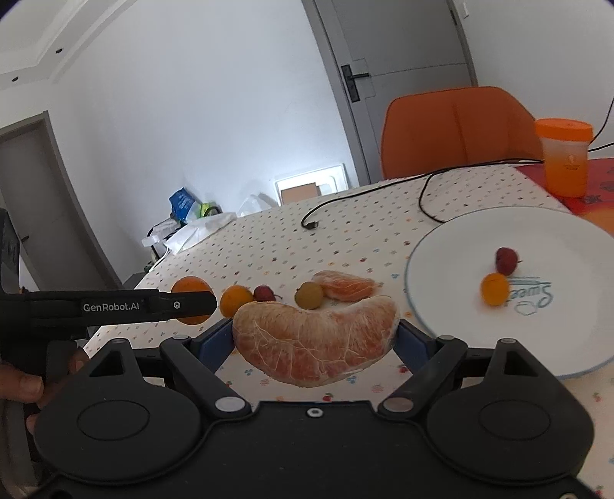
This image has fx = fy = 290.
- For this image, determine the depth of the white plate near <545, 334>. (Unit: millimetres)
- about 149 millimetres
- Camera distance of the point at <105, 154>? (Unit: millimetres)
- about 1899 millimetres
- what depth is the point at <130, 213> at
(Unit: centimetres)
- about 217.5 centimetres
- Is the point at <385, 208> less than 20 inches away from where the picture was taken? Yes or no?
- yes
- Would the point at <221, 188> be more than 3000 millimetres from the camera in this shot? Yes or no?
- no
